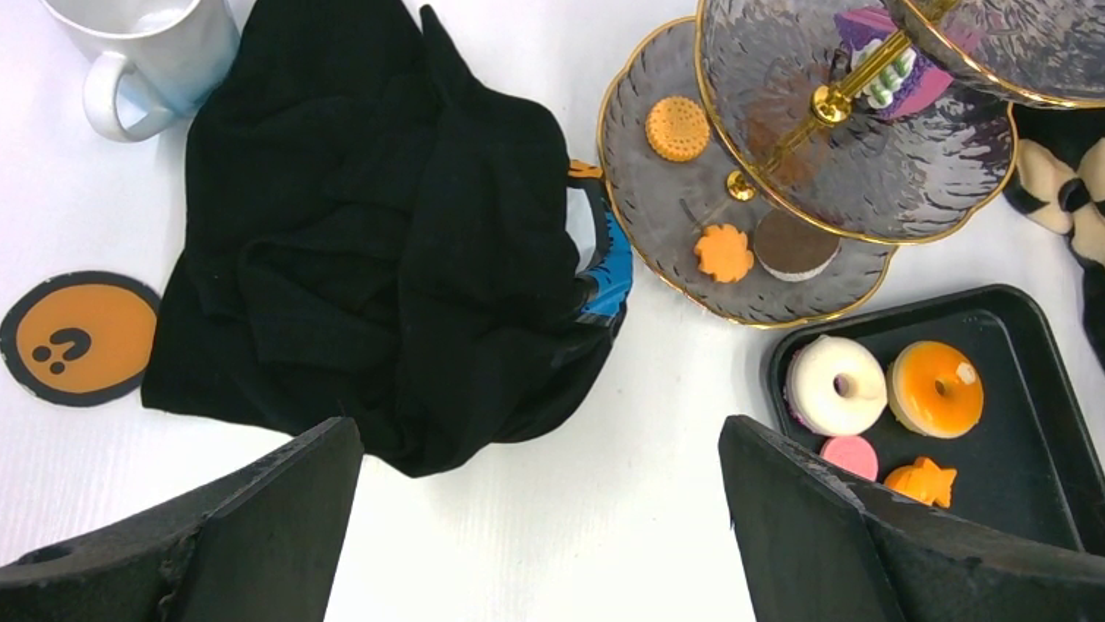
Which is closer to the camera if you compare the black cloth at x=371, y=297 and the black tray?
black cloth
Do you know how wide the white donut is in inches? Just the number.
2.7
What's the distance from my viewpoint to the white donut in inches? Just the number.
16.7
